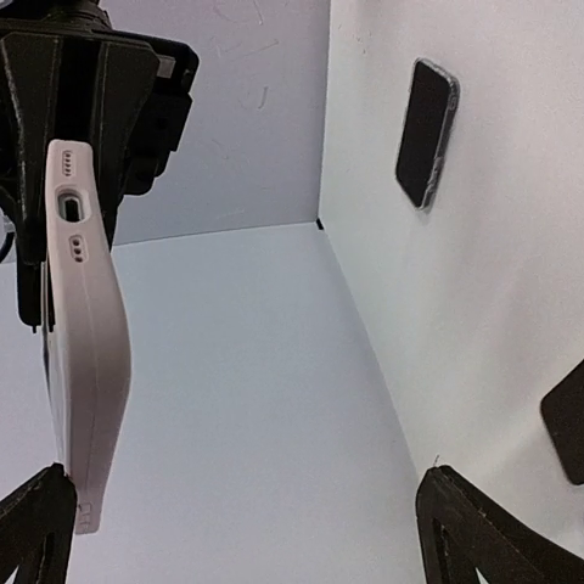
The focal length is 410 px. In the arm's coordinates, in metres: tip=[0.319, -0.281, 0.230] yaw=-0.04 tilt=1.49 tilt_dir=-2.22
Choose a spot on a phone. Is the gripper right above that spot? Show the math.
Phone: pixel (434, 91)
Where the gripper would land: (247, 499)
Error right in the picture ≈ -0.245 m, ignoring height (the point only appears right of the landing spot because of the viewpoint)
Error up in the picture ≈ -0.194 m, ignoring height (the point only appears above the landing spot because of the viewpoint)
Picture right, in the arm's axes = (cos(yaw), sin(yaw)) = (cos(-0.04), sin(-0.04)) = (0.999, -0.040)
Picture up, in the arm's axes = (-sin(yaw), cos(yaw)) = (0.040, 0.999)
Move = error right · picture right + error up · picture up = -0.245 · (0.999, -0.040) + (-0.194) · (0.040, 0.999) = (-0.253, -0.184) m
Goal = tip + move = (0.319, -0.281) + (-0.253, -0.184) = (0.066, -0.465) m
Distance to move = √((-0.253)² + (-0.184)²) = 0.313 m
Lined up (within 0.02 m)? 0.313 ≥ 0.02, so no
